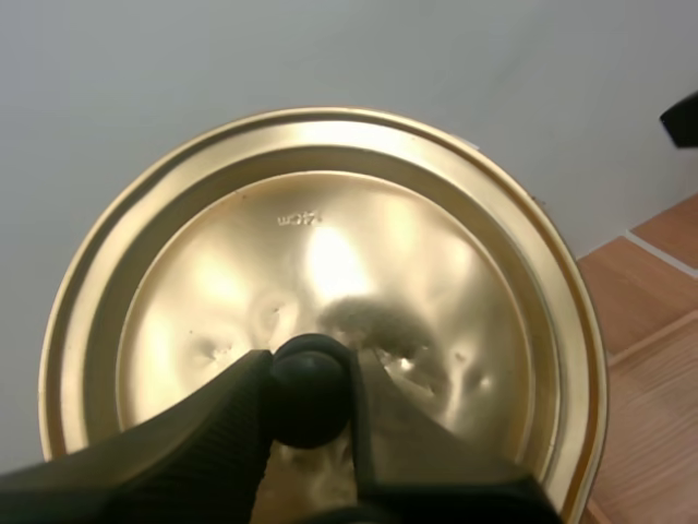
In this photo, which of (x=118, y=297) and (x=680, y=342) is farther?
(x=680, y=342)

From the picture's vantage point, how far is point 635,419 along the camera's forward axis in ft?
1.389

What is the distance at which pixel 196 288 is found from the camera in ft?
0.484

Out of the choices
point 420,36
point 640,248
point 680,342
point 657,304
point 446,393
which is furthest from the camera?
point 640,248

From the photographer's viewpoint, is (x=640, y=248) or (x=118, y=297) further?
(x=640, y=248)

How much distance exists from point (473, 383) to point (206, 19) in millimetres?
284

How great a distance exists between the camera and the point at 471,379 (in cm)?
13.9

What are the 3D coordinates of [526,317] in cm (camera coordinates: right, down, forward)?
(5.6, 1.8, 13.9)

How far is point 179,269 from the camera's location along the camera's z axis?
0.149m

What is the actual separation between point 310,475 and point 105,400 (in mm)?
74

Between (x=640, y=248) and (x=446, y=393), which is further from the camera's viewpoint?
(x=640, y=248)

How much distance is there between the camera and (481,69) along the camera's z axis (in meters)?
0.378

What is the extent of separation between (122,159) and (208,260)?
8.47 inches

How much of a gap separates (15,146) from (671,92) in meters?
0.633

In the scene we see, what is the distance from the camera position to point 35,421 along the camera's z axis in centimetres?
41.5

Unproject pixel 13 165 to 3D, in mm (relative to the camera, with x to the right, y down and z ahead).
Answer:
(-234, -65, 286)

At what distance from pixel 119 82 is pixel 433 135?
24.7 cm

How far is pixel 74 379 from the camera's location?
137mm

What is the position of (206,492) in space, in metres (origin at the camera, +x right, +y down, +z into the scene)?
(-0.028, 0.043, 0.078)

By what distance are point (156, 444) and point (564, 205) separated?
54.8 centimetres

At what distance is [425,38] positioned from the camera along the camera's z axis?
345 millimetres

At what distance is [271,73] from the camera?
316mm

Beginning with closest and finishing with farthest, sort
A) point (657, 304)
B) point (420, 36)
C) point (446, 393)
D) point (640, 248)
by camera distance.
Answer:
point (446, 393), point (420, 36), point (657, 304), point (640, 248)
